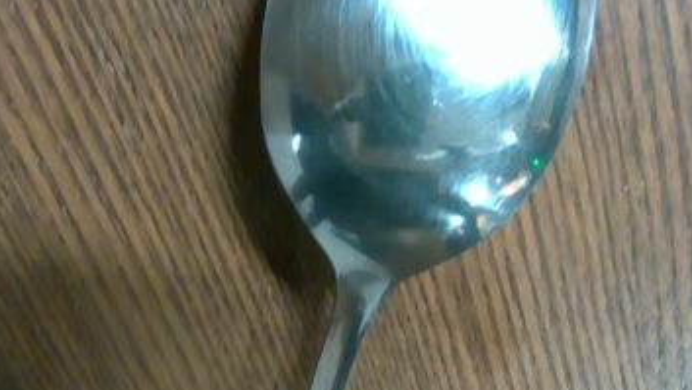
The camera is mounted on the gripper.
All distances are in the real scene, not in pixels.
the point at (318, 40) distance from the point at (404, 302) - 44 mm
the point at (318, 40) z distance from camera - 85 mm
the point at (228, 49) depth value - 90 mm
depth reading for the point at (493, 177) - 89 mm
the point at (457, 73) depth value - 86 mm
